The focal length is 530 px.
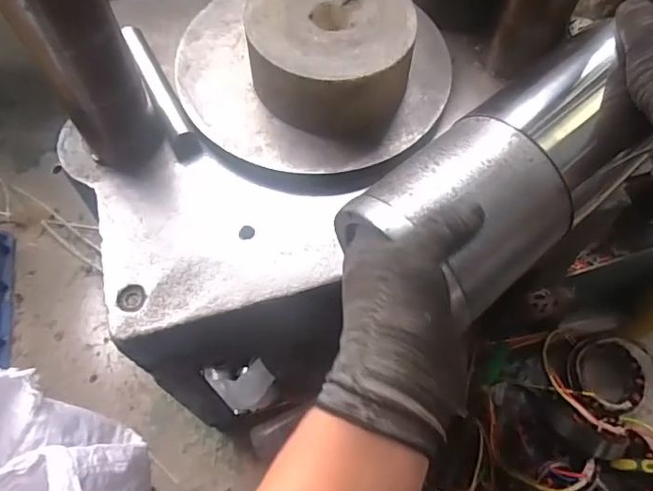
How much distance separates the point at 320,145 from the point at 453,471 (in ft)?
1.59

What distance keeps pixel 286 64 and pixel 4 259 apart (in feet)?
2.29

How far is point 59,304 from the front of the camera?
0.87m

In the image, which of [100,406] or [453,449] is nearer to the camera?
[453,449]

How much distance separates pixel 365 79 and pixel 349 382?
25.4cm

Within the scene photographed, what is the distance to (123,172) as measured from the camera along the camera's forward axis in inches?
18.74

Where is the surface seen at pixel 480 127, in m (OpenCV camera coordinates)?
(0.109, -0.084, 0.365)

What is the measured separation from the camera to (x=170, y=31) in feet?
1.82

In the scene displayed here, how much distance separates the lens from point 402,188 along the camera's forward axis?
0.34 meters

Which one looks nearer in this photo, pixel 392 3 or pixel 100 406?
pixel 392 3

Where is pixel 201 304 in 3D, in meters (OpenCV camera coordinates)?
(-0.097, 0.045, 0.425)

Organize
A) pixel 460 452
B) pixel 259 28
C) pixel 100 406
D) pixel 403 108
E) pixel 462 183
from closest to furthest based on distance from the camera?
pixel 462 183
pixel 259 28
pixel 403 108
pixel 460 452
pixel 100 406

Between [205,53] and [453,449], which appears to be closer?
[205,53]

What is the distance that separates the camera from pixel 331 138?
0.47 m

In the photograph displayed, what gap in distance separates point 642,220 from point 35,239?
93.0 centimetres

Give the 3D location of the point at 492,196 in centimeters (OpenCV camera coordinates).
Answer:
(10.7, -3.2, 33.6)

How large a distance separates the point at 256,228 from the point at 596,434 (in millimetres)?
525

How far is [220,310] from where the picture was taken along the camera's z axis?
0.42 meters

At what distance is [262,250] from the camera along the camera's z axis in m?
0.45

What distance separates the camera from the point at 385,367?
10.26 inches

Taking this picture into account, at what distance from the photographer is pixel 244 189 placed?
0.47m

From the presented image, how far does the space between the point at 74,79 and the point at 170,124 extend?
0.10 m

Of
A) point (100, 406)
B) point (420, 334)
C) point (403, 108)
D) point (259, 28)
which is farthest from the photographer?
point (100, 406)
